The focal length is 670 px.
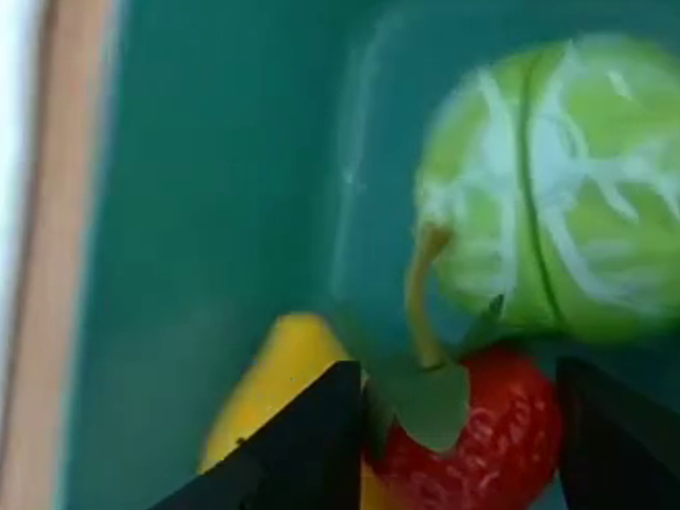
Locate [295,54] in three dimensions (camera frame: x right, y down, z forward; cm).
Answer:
(-0.9, -4.2, 14.2)

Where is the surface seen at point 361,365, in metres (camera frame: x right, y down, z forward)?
(0.004, 0.017, 0.105)

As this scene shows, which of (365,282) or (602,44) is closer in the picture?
(602,44)

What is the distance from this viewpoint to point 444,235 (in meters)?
0.103

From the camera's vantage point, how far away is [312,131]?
0.152 meters

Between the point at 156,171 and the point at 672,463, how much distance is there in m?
0.101

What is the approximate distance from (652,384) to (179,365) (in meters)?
0.092

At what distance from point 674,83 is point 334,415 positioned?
0.065 metres

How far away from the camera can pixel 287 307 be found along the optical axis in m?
0.155

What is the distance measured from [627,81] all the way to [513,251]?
29mm

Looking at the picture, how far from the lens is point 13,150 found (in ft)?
0.700

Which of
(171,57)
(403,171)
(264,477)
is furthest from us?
(403,171)

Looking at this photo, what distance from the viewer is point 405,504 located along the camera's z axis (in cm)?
9.8

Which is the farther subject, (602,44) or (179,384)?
(179,384)

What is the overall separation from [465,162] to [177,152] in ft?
0.194

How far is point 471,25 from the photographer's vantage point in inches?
5.65

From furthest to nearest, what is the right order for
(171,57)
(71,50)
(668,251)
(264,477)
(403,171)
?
(71,50)
(403,171)
(171,57)
(668,251)
(264,477)

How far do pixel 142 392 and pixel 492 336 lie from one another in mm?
68

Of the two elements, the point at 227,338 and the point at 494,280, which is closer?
the point at 494,280

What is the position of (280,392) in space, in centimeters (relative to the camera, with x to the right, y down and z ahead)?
(-1.1, 2.6, 12.6)

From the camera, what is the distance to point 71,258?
20.8 centimetres

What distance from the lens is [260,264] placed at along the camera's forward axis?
0.491ft

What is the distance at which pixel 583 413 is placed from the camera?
85 mm
